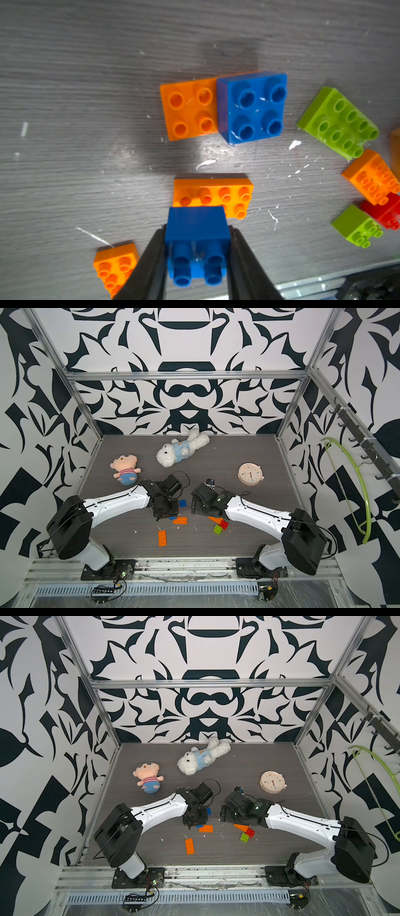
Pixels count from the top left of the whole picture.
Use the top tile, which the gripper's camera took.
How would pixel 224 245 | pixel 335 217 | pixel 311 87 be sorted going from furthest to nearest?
pixel 335 217, pixel 311 87, pixel 224 245

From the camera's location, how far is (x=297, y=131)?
0.134m

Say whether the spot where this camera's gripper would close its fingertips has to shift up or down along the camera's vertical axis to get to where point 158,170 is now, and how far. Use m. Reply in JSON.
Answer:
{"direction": "up", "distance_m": 0.035}

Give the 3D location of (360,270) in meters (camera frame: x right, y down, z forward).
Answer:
(0.247, 0.175, 0.274)

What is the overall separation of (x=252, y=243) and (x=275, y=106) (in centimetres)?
14.7

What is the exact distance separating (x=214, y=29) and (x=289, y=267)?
0.260 metres

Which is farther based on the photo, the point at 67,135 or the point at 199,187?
the point at 199,187

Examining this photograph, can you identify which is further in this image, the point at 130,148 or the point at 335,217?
the point at 335,217

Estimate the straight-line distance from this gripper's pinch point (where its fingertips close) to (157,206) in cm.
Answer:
4.6

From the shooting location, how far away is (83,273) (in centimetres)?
14.2

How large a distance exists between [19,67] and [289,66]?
151 mm

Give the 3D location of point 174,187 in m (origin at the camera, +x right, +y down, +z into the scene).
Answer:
(-0.019, 0.025, 0.120)

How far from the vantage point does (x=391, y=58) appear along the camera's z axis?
0.419ft

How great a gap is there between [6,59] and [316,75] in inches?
7.02

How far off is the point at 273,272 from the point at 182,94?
9.21 inches

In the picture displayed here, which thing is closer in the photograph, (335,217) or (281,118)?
(281,118)

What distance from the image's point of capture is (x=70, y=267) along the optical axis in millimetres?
136

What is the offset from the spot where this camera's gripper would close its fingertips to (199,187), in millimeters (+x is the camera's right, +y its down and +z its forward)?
(4, -23, 25)

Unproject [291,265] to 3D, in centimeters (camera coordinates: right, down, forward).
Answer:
(11.3, 13.5, 21.8)

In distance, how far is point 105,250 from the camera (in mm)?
137

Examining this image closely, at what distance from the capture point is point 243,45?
99 millimetres

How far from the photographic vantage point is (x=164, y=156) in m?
0.115

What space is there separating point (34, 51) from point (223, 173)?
0.425ft

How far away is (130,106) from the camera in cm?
9.7

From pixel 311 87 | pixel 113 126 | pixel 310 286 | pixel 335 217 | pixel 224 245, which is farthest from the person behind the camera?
pixel 310 286

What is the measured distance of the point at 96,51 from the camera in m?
0.082

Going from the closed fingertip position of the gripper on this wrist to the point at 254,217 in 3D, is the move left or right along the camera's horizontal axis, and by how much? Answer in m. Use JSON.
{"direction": "right", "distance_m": 0.056}
